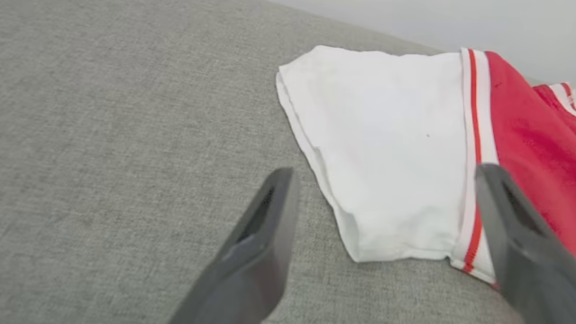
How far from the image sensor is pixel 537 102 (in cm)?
24.0

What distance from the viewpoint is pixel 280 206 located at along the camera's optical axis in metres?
0.097

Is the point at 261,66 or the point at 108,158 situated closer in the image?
the point at 108,158

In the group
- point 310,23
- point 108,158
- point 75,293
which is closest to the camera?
point 75,293

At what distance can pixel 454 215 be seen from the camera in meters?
0.195

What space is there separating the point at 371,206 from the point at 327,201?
0.79 inches

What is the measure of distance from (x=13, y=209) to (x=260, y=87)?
0.123 meters

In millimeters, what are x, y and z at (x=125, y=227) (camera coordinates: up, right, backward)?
(-23, -57, -181)

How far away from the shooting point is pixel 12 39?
0.849 ft

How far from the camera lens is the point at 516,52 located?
1.579 ft

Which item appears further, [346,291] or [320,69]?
[320,69]

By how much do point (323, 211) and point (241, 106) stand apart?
7.7 centimetres

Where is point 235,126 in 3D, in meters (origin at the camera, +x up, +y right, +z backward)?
(0.017, -0.025, -0.227)

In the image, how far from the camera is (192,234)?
0.597 feet

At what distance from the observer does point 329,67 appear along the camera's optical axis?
257 mm

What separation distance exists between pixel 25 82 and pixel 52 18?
2.63 inches

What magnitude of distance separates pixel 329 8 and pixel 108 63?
0.280 metres

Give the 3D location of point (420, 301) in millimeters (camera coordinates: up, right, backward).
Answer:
(-54, 51, -171)

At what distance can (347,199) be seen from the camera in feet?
0.636

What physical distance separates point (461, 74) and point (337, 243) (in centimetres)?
14.7

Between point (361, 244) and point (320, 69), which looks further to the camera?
point (320, 69)

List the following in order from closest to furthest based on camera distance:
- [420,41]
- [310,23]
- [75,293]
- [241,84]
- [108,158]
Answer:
1. [75,293]
2. [108,158]
3. [241,84]
4. [310,23]
5. [420,41]

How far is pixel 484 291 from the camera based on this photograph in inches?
6.94
